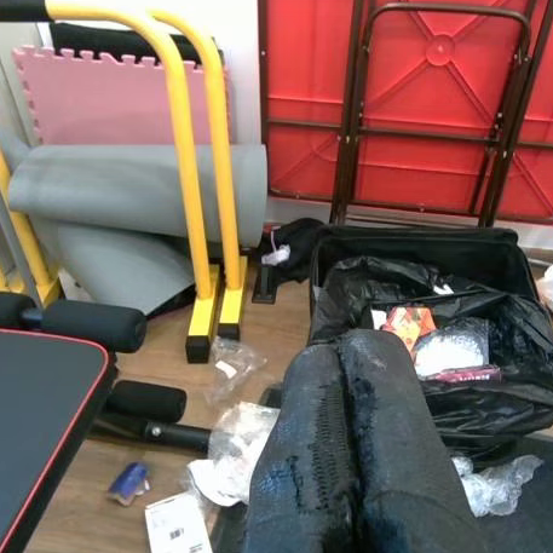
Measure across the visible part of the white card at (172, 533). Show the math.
Real size ≈ 9.5 cm
Edges: (149, 538), (204, 528)
Size in pixels = sqrt((204 - 149)^2 + (538 - 528)^2) = 56 px
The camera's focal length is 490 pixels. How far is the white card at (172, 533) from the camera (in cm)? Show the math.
Depth = focal length * real size / size in pixels = 490 * 9.5 / 56 = 83.1 cm
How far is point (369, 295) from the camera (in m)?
1.12
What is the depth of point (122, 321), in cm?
61.5
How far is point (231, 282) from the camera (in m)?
1.30
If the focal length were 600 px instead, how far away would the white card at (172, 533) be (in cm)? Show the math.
Depth = focal length * real size / size in pixels = 600 * 9.5 / 56 = 101.8 cm
